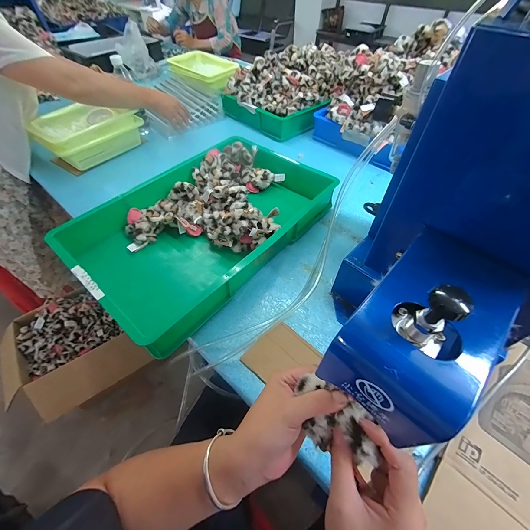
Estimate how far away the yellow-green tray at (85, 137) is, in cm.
83.0
